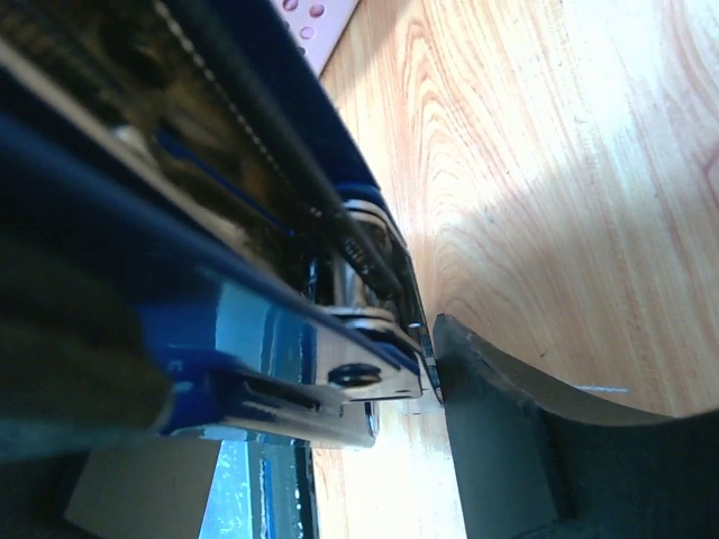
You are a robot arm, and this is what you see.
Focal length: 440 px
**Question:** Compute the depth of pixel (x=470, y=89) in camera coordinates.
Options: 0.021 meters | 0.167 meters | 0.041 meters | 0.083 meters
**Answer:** 0.167 meters

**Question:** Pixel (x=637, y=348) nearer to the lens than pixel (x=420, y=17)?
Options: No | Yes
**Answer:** Yes

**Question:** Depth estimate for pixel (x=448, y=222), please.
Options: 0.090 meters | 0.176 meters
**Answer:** 0.176 meters

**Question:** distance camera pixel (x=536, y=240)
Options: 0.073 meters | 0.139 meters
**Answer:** 0.139 meters

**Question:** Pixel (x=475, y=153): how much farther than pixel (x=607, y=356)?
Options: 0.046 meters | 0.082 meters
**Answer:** 0.046 meters

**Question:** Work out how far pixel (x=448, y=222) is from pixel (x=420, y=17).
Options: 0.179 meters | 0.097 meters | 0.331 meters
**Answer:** 0.097 meters

